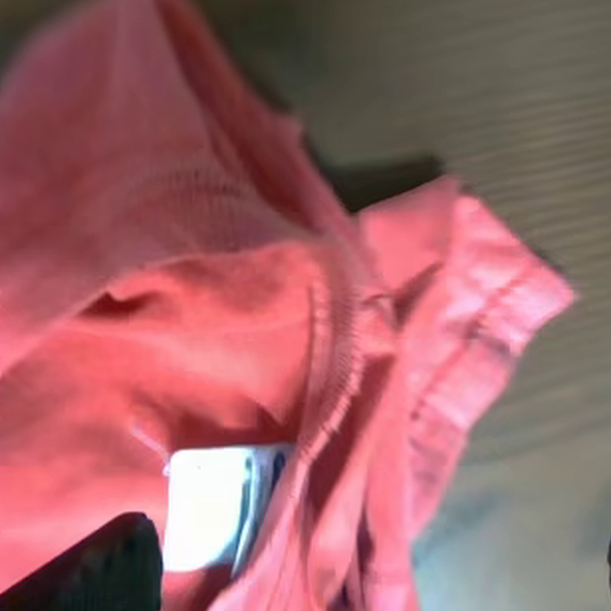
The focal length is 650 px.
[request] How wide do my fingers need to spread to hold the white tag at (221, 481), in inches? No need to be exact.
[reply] approx. 1 inch
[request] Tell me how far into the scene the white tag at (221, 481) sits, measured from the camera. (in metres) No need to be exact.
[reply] approx. 0.19 metres
